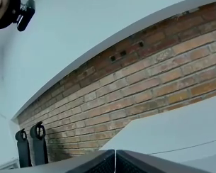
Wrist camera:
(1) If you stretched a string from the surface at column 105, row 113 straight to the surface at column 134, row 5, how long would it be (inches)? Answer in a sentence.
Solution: Taking depth into account, the surface at column 105, row 113 and the surface at column 134, row 5 are 25.9 inches apart.
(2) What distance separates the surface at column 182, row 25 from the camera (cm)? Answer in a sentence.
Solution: Looking through the camera, the surface at column 182, row 25 is about 47.3 centimeters away.
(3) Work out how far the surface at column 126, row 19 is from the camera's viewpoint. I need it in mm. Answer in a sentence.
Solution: From the viewpoint of this photo, the surface at column 126, row 19 is 491 millimeters away.
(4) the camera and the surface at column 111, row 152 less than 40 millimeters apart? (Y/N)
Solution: N
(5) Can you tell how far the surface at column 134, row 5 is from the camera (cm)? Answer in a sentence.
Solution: The surface at column 134, row 5 sits 46.9 centimeters from the camera.
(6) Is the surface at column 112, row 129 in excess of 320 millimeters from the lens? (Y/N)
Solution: Y
